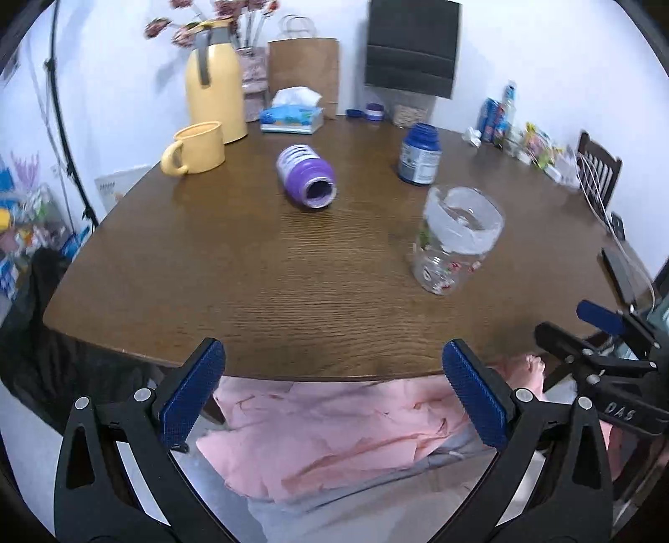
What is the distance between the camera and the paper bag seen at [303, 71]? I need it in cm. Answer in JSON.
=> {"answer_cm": 58.6}
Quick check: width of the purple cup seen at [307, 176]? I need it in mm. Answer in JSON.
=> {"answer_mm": 67}
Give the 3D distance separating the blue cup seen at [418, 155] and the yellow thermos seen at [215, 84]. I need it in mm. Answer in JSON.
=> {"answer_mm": 437}
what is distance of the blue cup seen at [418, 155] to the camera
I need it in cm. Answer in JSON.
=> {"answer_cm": 35.8}
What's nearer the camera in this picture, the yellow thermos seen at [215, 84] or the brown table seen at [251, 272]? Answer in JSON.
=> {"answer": "brown table"}
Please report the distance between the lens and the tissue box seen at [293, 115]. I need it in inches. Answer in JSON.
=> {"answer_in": 20.6}
